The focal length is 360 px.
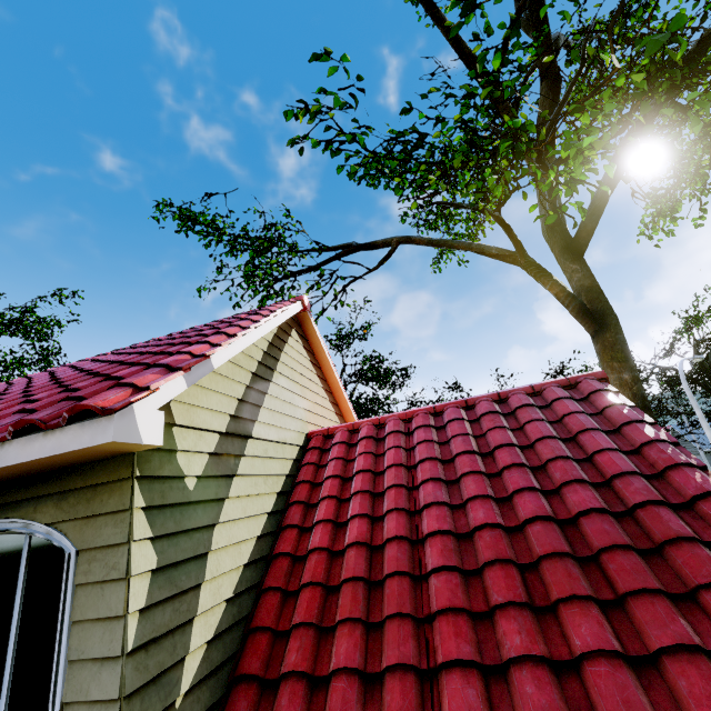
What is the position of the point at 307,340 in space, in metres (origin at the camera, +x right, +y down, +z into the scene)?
(-1.13, -0.35, 8.34)

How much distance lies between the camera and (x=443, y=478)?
4.92m

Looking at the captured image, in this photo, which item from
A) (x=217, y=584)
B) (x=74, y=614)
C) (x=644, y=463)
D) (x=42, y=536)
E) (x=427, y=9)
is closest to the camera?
(x=74, y=614)

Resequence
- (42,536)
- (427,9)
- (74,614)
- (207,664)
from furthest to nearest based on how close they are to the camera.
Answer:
1. (427,9)
2. (207,664)
3. (42,536)
4. (74,614)

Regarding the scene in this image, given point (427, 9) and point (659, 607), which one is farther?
point (427, 9)

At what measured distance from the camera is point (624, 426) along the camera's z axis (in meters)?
4.75

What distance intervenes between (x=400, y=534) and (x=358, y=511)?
28.0 inches

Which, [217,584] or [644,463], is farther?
[644,463]

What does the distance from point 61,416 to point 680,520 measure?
5764mm

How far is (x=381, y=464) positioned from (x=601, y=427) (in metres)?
3.15

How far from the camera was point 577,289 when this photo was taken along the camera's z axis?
1212 cm

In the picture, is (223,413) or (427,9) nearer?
(223,413)

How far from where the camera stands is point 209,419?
4.16 metres

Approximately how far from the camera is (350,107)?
7.31 m

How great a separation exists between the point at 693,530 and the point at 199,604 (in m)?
4.79

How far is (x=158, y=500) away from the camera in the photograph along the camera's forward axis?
320 centimetres

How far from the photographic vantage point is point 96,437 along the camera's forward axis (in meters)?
2.65

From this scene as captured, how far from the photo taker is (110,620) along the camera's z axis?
106 inches

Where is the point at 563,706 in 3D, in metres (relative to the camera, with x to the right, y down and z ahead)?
(1.54, 2.58, 2.62)

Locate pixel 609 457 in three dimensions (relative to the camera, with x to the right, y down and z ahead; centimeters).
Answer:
(311, 124, 435)

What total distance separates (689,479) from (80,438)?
5.80 m

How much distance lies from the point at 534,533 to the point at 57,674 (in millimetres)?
4340

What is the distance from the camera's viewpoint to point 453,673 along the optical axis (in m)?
2.96
